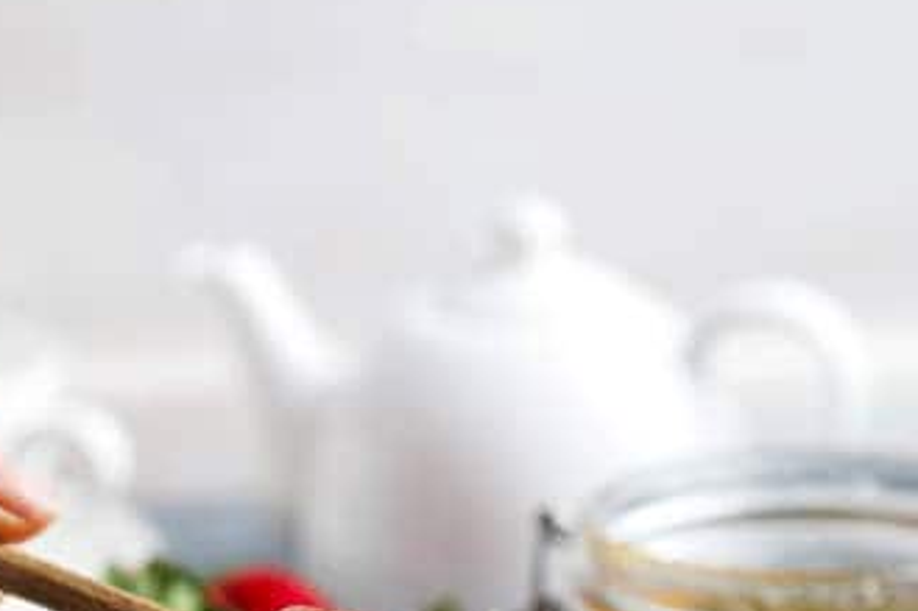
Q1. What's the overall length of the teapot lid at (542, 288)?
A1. 7.4 cm.

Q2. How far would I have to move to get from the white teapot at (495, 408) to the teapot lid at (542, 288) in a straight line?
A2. 4.7 cm.

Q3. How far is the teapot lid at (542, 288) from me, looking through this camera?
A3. 128.8 cm.

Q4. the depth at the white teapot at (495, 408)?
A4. 126.2 cm.

